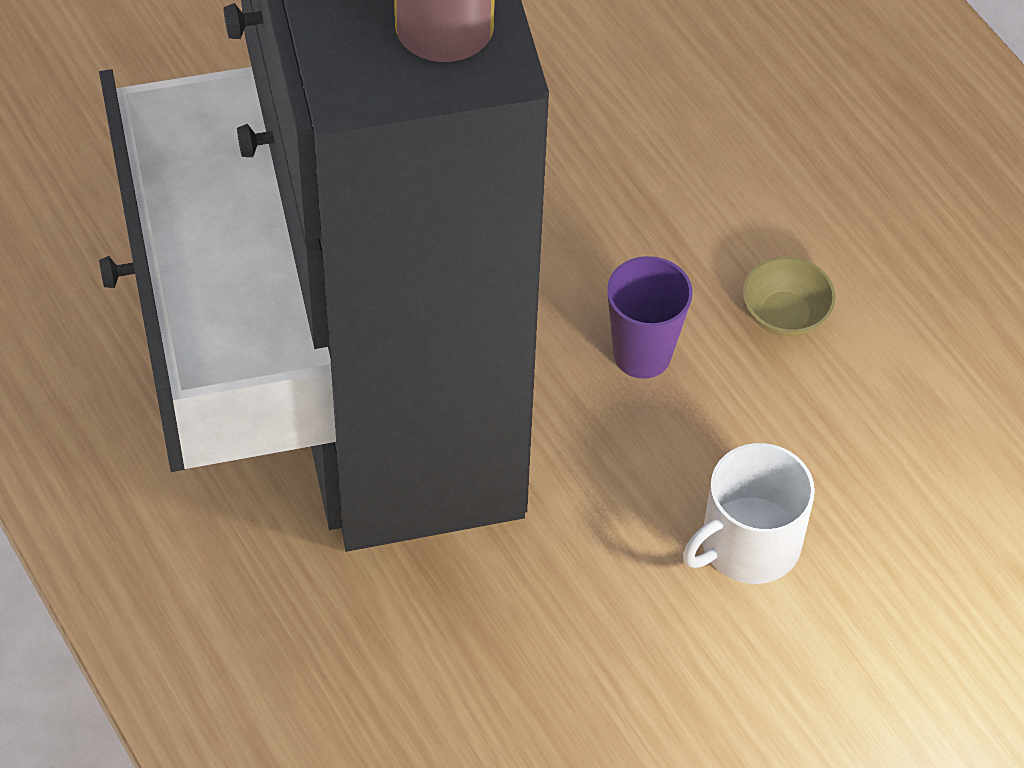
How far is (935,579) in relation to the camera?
2.25 m

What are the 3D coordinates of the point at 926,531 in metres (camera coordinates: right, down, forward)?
(0.376, 0.134, 2.278)

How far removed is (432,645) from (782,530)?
0.32 m

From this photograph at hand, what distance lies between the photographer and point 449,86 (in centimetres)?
178.5

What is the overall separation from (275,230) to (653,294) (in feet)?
1.19

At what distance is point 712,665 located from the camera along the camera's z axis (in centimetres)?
219.9

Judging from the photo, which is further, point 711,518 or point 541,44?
point 541,44

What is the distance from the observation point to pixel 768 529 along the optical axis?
85.37 inches

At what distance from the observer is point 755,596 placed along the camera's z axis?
2238mm

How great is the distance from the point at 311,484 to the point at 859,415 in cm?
51.4

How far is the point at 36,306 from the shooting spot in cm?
239.3

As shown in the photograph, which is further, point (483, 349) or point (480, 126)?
point (483, 349)

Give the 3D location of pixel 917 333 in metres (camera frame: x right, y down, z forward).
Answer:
(0.387, -0.048, 2.397)

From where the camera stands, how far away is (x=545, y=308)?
2.40 m

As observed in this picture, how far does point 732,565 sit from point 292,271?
1.539 ft

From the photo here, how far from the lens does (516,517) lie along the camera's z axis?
7.453 feet

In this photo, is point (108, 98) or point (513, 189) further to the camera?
point (108, 98)

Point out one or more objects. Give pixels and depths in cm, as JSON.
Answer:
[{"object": "cup", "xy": [647, 313], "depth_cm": 236.7}]
